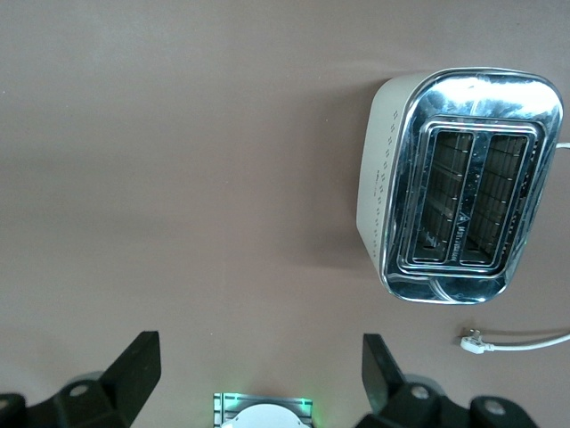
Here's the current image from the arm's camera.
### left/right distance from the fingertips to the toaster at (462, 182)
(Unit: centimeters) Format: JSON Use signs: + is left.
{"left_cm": -18.9}

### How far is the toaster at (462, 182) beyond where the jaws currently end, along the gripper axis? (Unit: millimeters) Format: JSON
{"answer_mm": 188}

